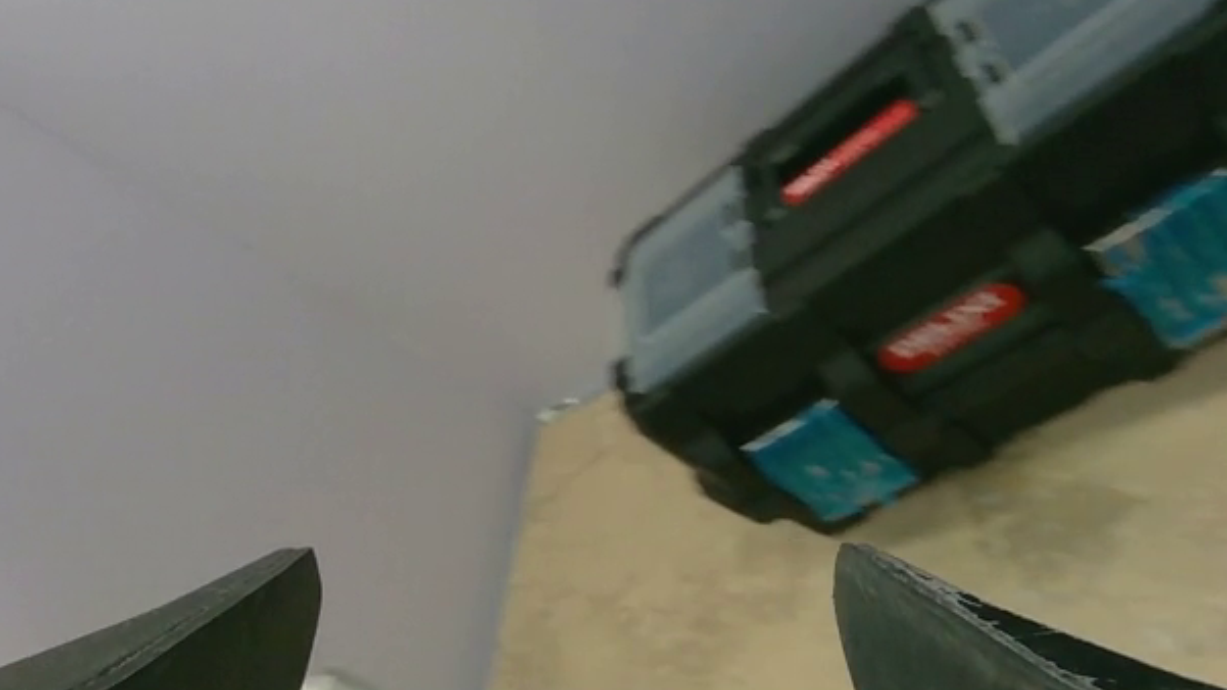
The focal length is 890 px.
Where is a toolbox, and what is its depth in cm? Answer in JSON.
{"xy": [1087, 170], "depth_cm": 40.9}
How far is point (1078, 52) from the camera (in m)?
0.410
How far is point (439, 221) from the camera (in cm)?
82.1
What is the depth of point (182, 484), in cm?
78.6
